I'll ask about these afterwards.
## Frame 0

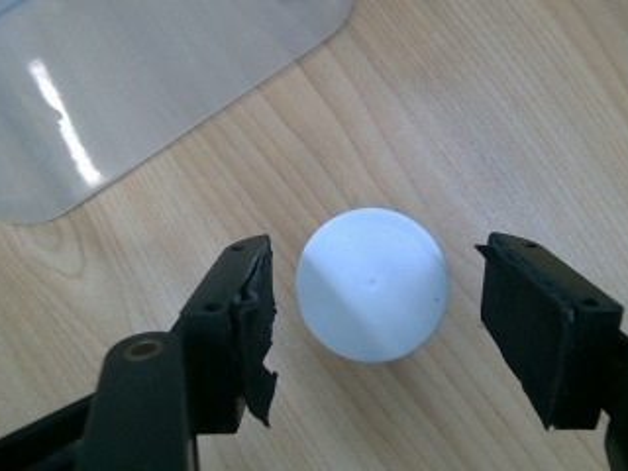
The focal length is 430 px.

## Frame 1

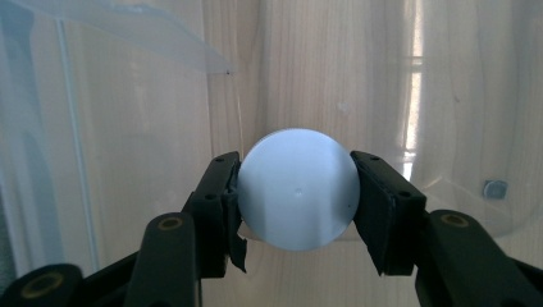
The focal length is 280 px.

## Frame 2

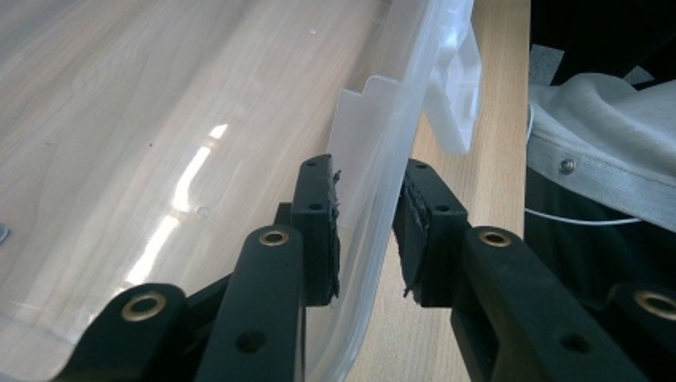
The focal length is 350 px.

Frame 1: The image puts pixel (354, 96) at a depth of 0.139 m.
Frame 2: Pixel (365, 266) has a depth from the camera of 0.080 m.
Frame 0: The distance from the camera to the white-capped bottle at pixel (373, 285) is 0.107 m.
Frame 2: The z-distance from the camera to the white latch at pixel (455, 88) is 0.142 m.
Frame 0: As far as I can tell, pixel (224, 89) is 0.170 m from the camera.
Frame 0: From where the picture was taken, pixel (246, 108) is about 0.169 m away.
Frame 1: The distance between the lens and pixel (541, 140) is 0.139 m.
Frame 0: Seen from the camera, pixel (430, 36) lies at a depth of 0.170 m.
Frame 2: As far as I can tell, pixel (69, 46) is 0.218 m from the camera.
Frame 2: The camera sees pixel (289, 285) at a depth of 0.062 m.
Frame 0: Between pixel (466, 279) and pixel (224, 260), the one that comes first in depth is pixel (224, 260).
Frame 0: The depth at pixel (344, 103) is 0.168 m.
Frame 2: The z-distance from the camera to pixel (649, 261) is 0.179 m.
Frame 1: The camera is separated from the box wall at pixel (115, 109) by 0.145 m.
